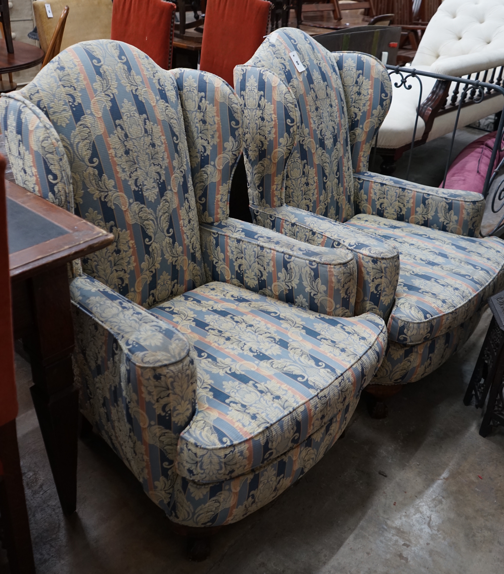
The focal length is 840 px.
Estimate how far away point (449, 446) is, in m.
2.412
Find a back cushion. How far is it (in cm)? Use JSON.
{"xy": [126, 164], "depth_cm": 205.5}
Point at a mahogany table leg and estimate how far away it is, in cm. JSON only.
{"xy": [56, 378], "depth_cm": 184.4}
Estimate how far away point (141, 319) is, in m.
1.828
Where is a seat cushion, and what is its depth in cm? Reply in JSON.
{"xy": [265, 375], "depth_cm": 195.7}
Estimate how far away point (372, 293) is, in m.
2.269
